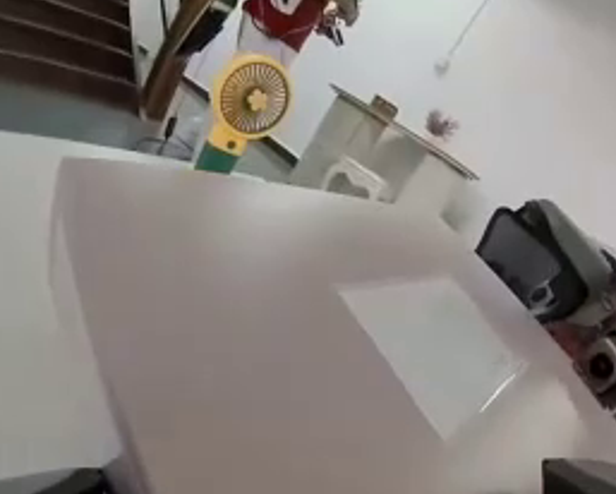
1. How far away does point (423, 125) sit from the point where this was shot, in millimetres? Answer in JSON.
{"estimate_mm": 2498}
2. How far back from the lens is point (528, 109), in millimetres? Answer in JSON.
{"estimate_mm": 2076}
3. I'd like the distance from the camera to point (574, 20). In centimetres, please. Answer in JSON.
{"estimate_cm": 186.9}
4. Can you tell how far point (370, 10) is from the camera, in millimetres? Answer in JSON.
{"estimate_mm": 2735}
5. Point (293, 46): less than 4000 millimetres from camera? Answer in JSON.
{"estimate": true}
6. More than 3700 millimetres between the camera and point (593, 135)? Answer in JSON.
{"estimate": false}
